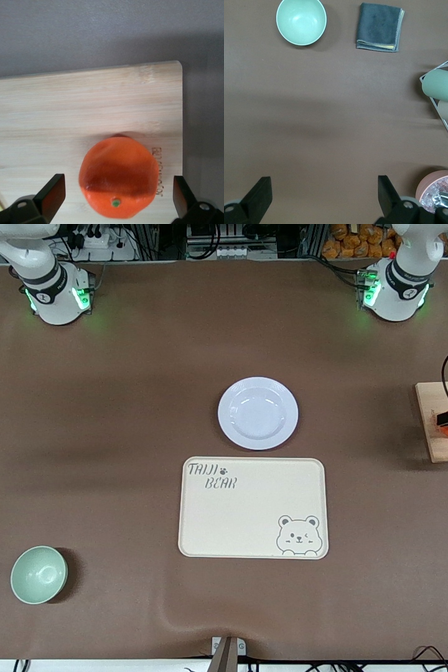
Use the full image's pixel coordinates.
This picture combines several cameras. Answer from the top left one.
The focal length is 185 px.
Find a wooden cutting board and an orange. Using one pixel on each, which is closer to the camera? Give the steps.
Wooden cutting board: pixel (72, 109), depth ~ 18.8 cm
Orange: pixel (118, 182), depth ~ 14.7 cm
Compare the depths: 14.7 < 18.8
Answer: orange
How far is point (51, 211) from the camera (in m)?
0.127
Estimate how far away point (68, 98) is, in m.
0.184
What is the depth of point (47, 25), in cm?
17.1
